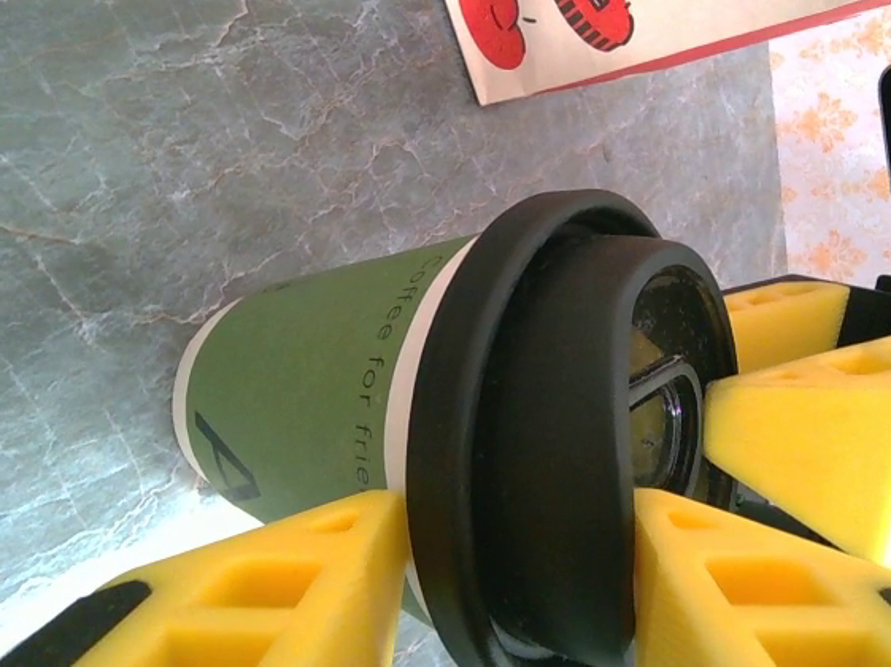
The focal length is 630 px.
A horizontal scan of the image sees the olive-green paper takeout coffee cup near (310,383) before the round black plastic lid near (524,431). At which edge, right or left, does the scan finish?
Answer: right
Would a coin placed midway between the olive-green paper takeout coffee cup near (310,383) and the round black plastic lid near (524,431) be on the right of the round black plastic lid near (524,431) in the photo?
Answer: no
